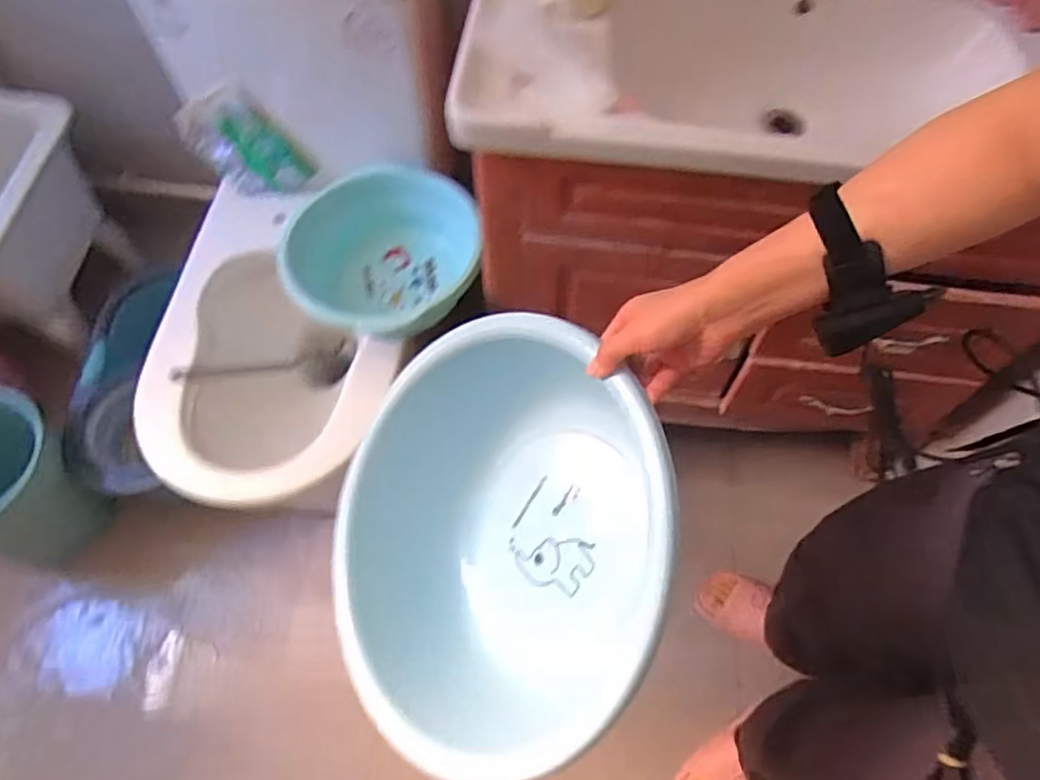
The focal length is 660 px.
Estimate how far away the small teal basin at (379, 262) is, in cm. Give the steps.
Edges: (277, 252), (481, 252)
Real size ~ 30.1 cm
Size in the image = 481 - 277 = 204 px
Depth = focal length * real size / size in the image = 660 * 30.1 / 204 = 97.4 cm
